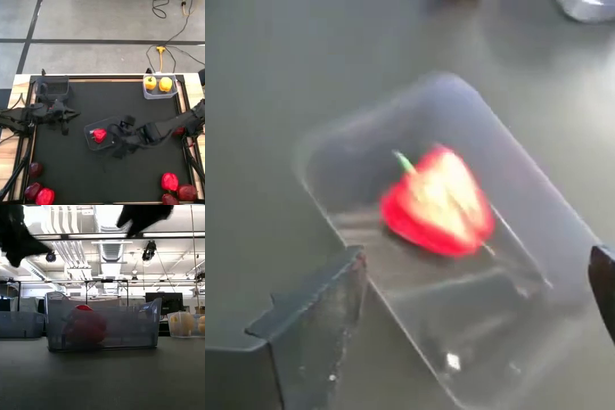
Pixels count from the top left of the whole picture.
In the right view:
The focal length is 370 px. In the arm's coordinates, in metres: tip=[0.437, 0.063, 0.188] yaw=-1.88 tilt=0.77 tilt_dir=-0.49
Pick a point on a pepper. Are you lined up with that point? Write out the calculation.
Pepper: pixel (435, 205)
Spot straight below the gripper: (427, 325)
Offset right in the picture: about -0.003 m
Offset up in the picture: about 0.072 m
Picture right, in the arm's axes = (cos(yaw), sin(yaw)) = (cos(-1.88), sin(-1.88)) = (-0.304, -0.953)
Picture up, in the arm's axes = (-sin(yaw), cos(yaw)) = (0.953, -0.304)
Move = offset right * picture right + offset up * picture up = -0.003 * (-0.304, -0.953) + 0.072 * (0.953, -0.304) = (0.070, -0.019) m
Target = tip + move = (0.437, 0.063) + (0.070, -0.019) = (0.507, 0.044) m
Length of the move = sqrt(0.070^2 + (-0.019)^2) = 0.073 m
Lined up (within 0.02 m)? 0.073 >= 0.02, so no
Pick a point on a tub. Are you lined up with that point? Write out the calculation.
Tub: pixel (533, 256)
Spot straight below the gripper: (427, 325)
Offset right in the picture: about 0.091 m
Offset up in the picture: about 0.058 m
Picture right, in the arm's axes = (cos(yaw), sin(yaw)) = (cos(-1.88), sin(-1.88)) = (-0.304, -0.953)
Picture up, in the arm's axes = (-sin(yaw), cos(yaw)) = (0.953, -0.304)
Move = offset right * picture right + offset up * picture up = 0.091 * (-0.304, -0.953) + 0.058 * (0.953, -0.304) = (0.028, -0.104) m
Target = tip + move = (0.437, 0.063) + (0.028, -0.104) = (0.465, -0.041) m
Length of the move = sqrt(0.028^2 + (-0.104)^2) = 0.108 m
Lined up (within 0.02 m)? 0.108 >= 0.02, so no
